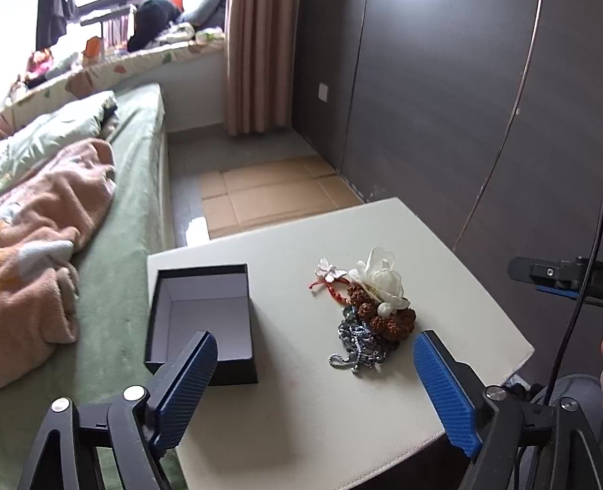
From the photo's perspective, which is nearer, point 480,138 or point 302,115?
point 480,138

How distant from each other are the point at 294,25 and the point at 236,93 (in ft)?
1.813

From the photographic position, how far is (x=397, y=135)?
941mm

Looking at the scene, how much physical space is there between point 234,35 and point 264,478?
1684 millimetres

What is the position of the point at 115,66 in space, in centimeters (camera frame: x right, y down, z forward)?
(-105.4, -100.6, 113.7)

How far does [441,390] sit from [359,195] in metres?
1.255

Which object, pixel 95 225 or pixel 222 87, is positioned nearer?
pixel 95 225

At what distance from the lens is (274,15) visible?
121.9cm

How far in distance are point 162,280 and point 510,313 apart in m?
0.830

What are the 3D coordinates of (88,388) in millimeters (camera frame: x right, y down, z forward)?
(-246, 159, 231)

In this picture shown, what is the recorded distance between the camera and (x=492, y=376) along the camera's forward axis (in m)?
0.262

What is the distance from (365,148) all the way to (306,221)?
83.3 cm

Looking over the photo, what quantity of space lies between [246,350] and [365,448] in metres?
0.157

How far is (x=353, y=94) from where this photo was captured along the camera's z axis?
112.0cm

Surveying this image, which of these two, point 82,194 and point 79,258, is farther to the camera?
point 82,194

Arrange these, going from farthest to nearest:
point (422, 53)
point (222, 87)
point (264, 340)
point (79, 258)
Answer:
point (222, 87) → point (422, 53) → point (79, 258) → point (264, 340)

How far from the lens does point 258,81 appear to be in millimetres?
1436

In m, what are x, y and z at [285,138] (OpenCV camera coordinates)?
(-0.107, -0.672, 1.730)

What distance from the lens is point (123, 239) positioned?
40.7 centimetres

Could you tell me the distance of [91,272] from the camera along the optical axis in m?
0.350

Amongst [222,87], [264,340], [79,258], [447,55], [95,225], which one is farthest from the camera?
[222,87]

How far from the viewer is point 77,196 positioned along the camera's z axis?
40.1 centimetres

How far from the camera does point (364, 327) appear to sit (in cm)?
30.6
